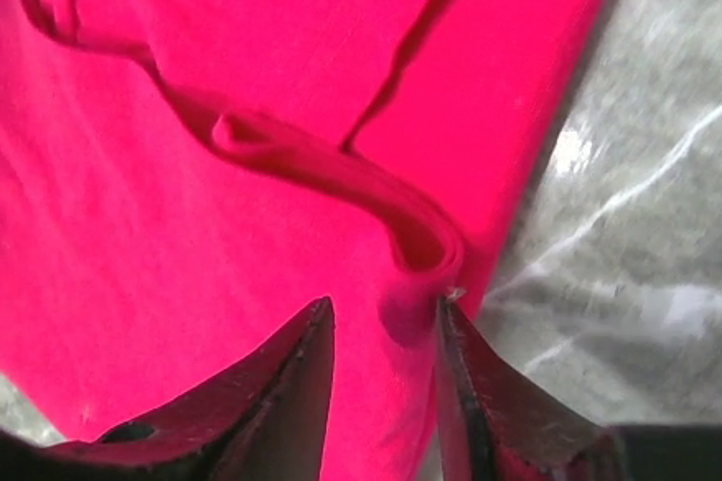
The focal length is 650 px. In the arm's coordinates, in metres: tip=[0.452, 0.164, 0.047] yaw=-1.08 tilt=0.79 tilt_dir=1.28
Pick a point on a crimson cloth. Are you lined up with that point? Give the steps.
Crimson cloth: at (244, 81)
Where the gripper would land if it went straight down: (397, 305)
Error right in the image ≈ -0.060 m
Error up in the image ≈ 0.048 m
Image right, in the arm's axes = (cos(yaw), sin(yaw)) = (cos(-1.08), sin(-1.08)) = (0.471, -0.882)
Image up, in the arm's axes = (-sin(yaw), cos(yaw)) = (0.882, 0.471)
Move = error right × image right + error up × image up = -0.060 × (0.471, -0.882) + 0.048 × (0.882, 0.471) = (0.014, 0.076) m
New position = tip + move = (0.452, 0.164) + (0.014, 0.076) = (0.466, 0.240) m
Length of the move = √(0.014² + 0.076²) = 0.077 m
Lined up (within 0.02 m)? 0.077 ≥ 0.02, so no
